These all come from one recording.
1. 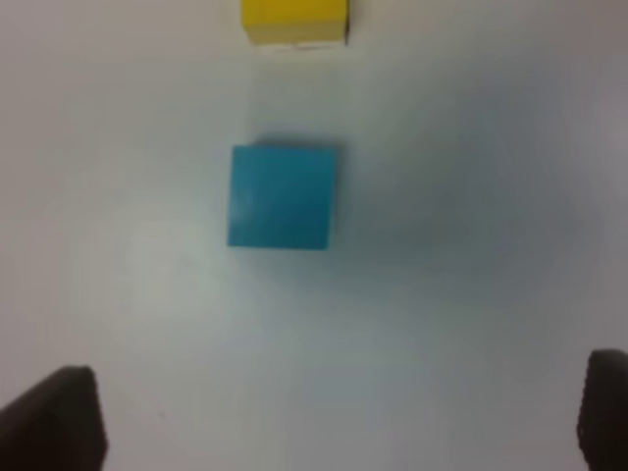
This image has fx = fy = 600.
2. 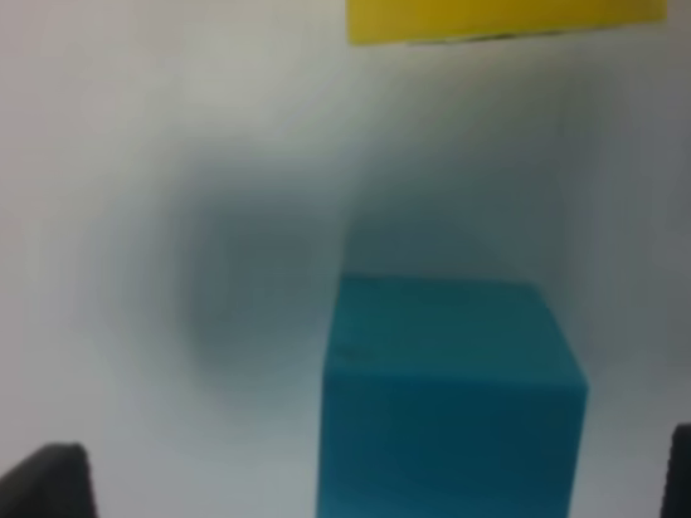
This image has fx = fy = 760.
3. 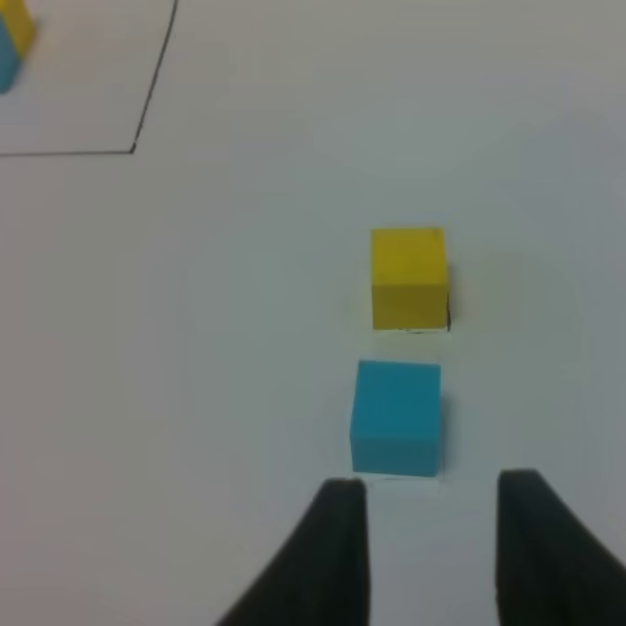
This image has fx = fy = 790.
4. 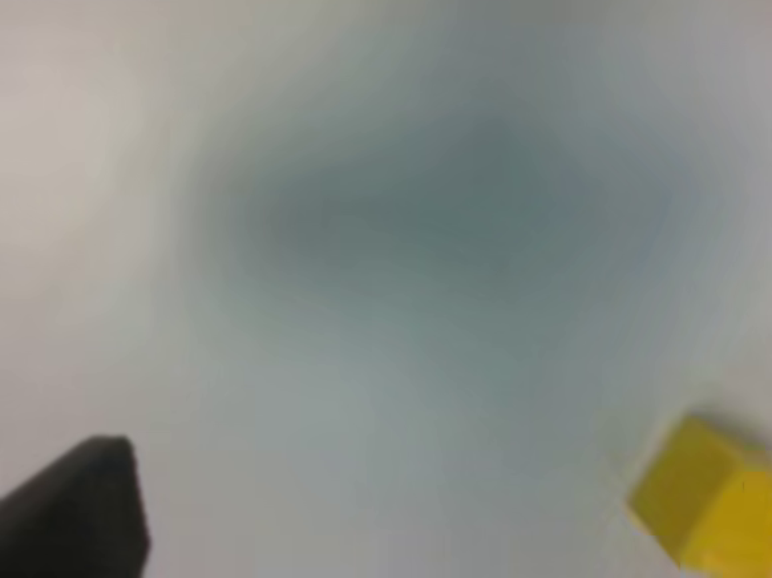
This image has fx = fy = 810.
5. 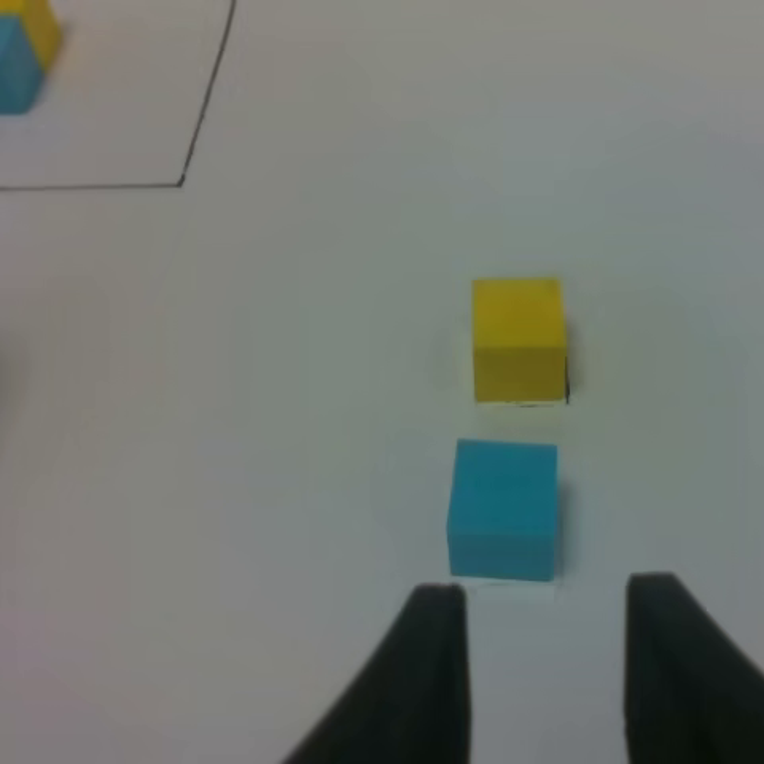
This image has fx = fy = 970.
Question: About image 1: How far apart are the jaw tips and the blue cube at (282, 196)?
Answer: ~125mm.

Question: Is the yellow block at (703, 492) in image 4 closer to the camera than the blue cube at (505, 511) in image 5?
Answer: Yes.

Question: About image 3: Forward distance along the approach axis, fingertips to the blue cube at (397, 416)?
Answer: ~221mm.

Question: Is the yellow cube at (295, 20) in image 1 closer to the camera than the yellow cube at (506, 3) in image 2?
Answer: No.

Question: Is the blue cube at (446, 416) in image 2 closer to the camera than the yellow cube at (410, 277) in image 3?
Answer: Yes.

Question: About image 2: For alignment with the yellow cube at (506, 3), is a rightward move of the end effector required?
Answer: Yes.

